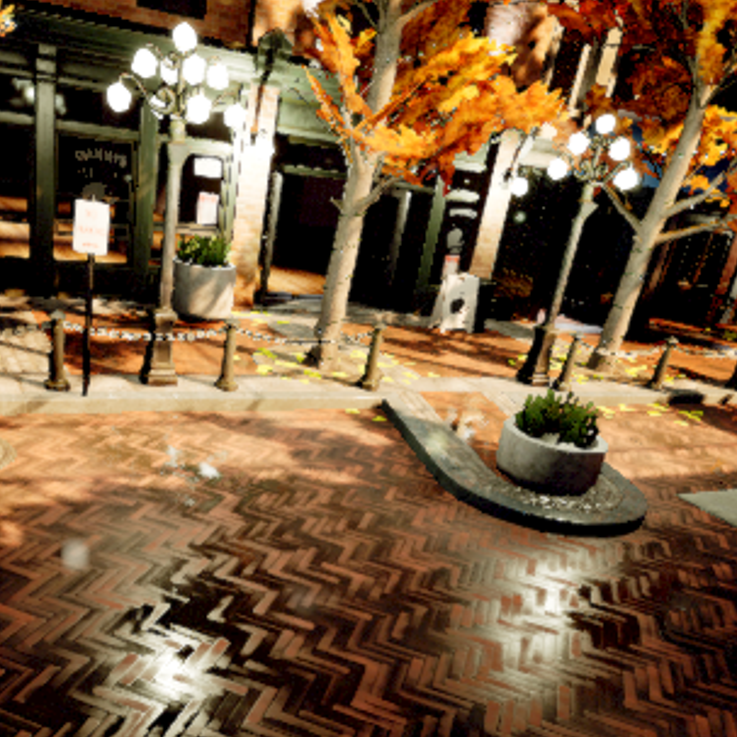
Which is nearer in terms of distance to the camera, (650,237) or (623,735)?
(623,735)

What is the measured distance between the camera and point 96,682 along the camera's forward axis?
4.11m

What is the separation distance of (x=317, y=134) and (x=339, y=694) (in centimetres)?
1084

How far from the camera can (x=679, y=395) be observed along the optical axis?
43.2 ft

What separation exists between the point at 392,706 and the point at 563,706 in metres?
1.13

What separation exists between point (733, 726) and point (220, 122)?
1178 centimetres

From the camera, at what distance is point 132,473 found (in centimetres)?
690

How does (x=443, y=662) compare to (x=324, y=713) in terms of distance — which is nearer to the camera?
(x=324, y=713)

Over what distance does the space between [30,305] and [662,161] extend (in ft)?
36.0

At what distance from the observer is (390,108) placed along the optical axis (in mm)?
8628

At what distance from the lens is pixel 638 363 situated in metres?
15.3

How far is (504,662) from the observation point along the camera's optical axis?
16.8ft

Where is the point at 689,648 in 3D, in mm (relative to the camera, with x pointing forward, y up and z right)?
(5808, -2101, 2357)

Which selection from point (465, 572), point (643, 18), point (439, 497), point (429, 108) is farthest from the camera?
point (643, 18)

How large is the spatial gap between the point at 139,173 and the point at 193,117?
4727 millimetres

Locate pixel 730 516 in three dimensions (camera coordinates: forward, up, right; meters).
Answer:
(8.60, -1.64, 3.80)

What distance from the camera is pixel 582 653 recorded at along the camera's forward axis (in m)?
5.45

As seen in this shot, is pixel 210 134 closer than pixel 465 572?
No

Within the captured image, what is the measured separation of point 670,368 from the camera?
50.2ft

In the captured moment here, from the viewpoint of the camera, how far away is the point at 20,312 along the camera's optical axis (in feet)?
36.3

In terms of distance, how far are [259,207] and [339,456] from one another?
247 inches

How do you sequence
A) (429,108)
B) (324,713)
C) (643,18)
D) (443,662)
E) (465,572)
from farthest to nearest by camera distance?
(643,18)
(429,108)
(465,572)
(443,662)
(324,713)

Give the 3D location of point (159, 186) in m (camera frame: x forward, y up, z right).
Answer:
(25.43, 5.65, -6.78)
